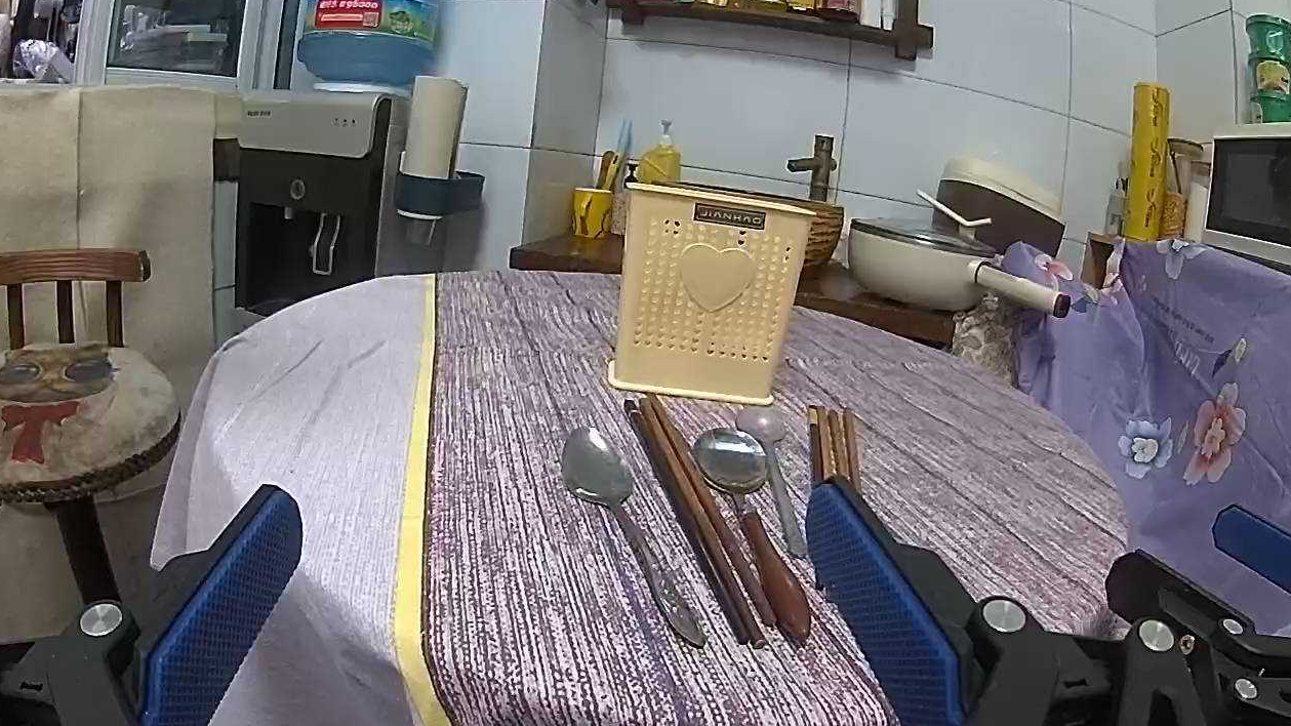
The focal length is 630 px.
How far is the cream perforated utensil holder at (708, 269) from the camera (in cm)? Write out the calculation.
Real size ≈ 13.1 cm
Edges: (622, 283), (793, 304)
Size in the image = √((793 − 622)² + (304 − 283)²) = 172 px
Distance from the camera = focal length × real size ÷ size in the image = 630 × 13.1 ÷ 172 = 48.0 cm
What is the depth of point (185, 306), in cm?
99.3
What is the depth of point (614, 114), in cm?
146.9
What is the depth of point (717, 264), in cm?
44.5
